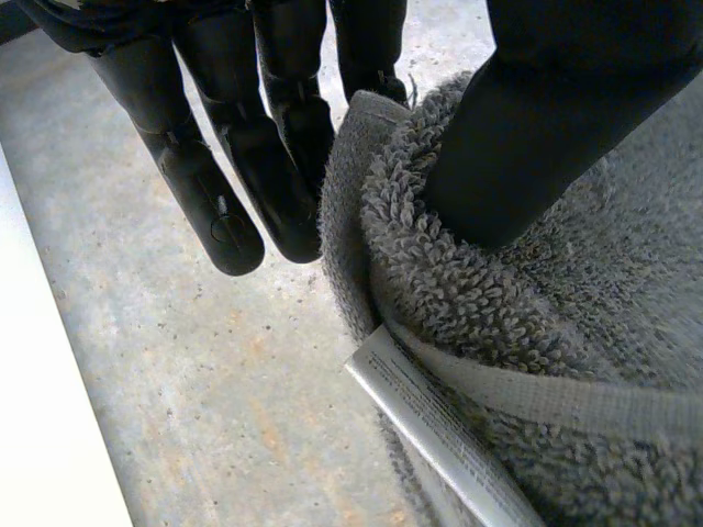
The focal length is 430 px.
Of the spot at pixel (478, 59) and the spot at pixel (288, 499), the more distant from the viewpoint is the spot at pixel (478, 59).
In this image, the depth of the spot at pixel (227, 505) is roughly 58.1cm.
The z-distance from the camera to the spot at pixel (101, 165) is 84.8cm.
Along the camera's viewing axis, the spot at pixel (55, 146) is 88.6cm out.
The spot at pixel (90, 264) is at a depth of 76.3cm.
